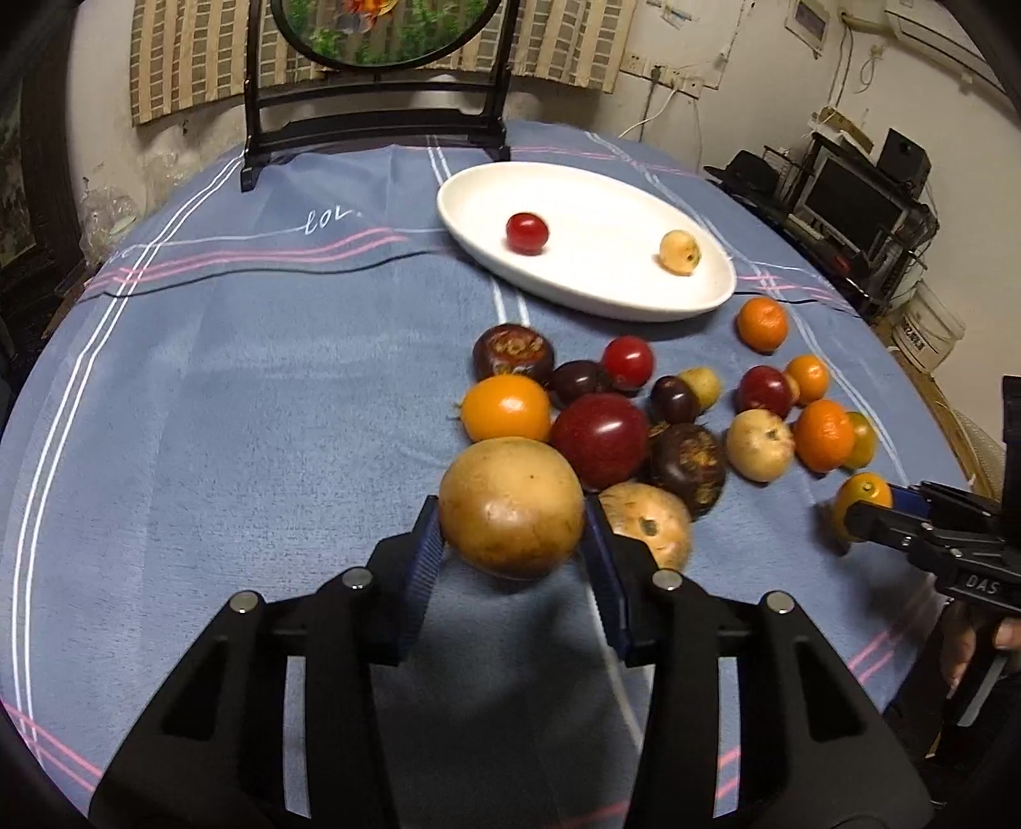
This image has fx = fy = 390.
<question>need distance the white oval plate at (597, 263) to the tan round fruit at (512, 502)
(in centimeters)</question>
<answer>24.5cm</answer>
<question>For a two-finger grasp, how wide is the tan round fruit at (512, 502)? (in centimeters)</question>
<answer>4.2cm</answer>
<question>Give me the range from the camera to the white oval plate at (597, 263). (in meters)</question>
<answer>0.293m</answer>
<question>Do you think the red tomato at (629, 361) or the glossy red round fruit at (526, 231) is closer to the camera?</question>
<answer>the red tomato</answer>
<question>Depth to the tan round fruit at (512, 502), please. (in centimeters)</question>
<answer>10.3cm</answer>
